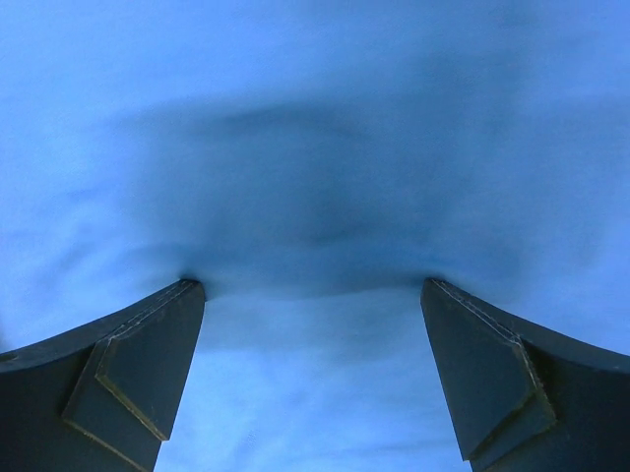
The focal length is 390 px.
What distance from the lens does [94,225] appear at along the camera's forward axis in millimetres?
126

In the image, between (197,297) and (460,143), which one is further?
(197,297)

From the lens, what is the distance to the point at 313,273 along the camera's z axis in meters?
0.141

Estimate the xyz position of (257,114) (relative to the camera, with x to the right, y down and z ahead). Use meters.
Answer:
(-0.016, -0.037, 0.113)

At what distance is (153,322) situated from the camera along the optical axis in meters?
0.105

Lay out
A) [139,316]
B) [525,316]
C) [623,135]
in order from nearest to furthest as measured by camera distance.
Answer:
[139,316] < [623,135] < [525,316]

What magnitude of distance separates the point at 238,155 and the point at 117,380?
6.9 cm

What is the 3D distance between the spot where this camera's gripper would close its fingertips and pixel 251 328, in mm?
26

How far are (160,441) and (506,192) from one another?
134 millimetres

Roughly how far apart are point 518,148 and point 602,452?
9.2cm

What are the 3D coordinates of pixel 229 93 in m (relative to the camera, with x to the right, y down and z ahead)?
(-0.023, -0.041, 0.109)

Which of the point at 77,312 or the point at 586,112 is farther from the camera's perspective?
the point at 77,312

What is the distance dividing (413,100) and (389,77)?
0.011 meters

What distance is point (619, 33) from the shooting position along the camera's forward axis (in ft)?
0.351

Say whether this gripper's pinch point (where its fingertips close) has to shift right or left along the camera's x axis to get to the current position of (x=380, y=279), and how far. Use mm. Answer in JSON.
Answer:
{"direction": "right", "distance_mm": 29}

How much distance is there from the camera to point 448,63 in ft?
0.363

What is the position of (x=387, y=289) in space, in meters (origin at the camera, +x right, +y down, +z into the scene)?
(0.029, 0.019, 0.146)

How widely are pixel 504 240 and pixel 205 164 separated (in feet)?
0.349

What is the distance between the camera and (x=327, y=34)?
4.13 inches

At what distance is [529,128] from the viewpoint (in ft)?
0.396

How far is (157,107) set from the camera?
4.29 inches

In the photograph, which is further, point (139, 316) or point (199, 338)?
point (199, 338)

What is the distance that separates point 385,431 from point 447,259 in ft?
0.329

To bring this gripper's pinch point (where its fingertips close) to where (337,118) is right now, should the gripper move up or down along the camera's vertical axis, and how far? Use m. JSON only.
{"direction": "up", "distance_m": 0.055}

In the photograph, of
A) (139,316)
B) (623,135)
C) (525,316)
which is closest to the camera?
(139,316)

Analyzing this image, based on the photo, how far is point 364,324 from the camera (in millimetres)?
154

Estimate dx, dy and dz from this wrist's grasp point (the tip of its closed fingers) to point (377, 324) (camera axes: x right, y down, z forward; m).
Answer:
(0.029, 0.016, 0.005)
